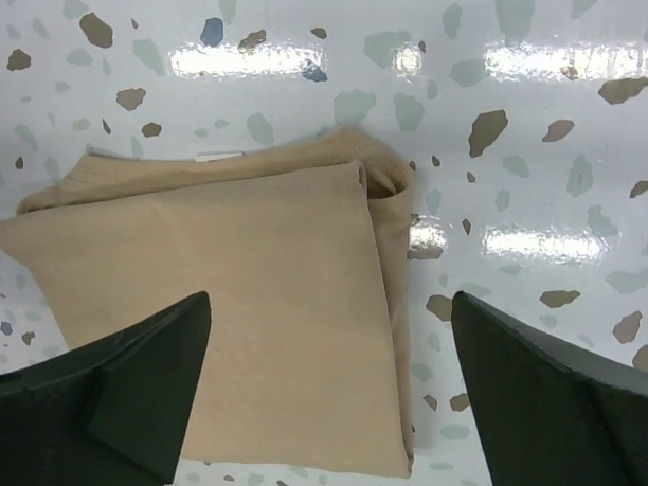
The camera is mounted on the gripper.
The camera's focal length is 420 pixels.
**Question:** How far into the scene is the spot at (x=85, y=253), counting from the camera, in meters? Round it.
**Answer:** 0.26 m.

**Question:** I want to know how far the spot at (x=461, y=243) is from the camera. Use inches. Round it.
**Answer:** 9 in.

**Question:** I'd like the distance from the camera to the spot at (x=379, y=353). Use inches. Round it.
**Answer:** 9 in.

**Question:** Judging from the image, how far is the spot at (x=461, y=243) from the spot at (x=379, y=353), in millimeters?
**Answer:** 77 mm.

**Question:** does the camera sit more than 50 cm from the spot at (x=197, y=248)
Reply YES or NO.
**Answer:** NO.

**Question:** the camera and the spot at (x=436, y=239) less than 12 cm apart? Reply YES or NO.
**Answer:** NO.

